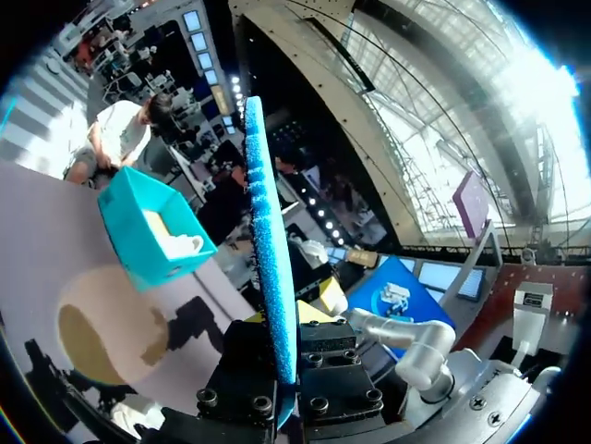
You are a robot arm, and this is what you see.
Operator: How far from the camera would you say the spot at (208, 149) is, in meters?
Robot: Maybe 5.38 meters.
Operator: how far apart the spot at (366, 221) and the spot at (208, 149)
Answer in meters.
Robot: approx 5.66 meters
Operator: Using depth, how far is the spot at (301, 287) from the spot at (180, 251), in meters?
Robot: Approximately 0.41 meters.
